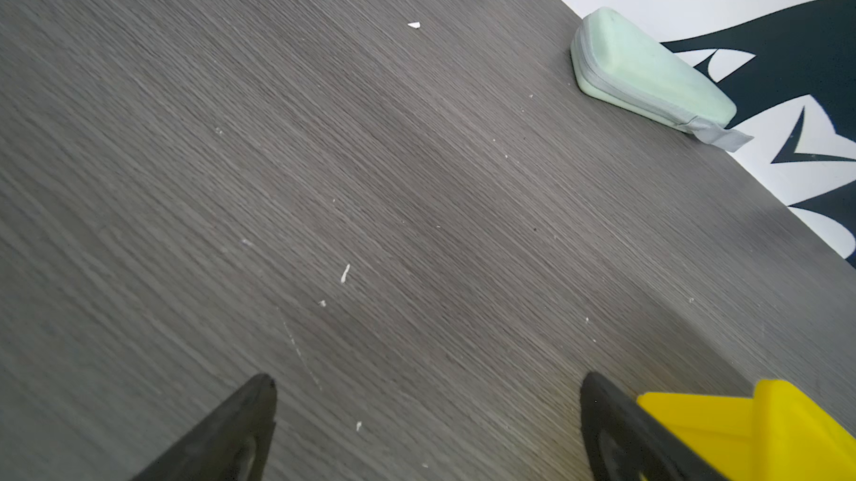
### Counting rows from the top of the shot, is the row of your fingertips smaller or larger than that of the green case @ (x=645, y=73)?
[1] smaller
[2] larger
[2] larger

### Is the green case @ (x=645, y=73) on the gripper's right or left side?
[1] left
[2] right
[2] right

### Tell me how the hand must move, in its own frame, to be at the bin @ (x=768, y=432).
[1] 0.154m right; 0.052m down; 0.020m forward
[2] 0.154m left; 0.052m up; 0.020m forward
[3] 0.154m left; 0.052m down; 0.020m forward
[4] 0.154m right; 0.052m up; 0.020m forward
[1] 0.154m right; 0.052m down; 0.020m forward

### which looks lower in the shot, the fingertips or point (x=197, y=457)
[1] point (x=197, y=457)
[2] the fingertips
[1] point (x=197, y=457)

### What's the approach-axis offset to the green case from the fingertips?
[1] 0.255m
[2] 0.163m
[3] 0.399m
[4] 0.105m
[1] 0.255m

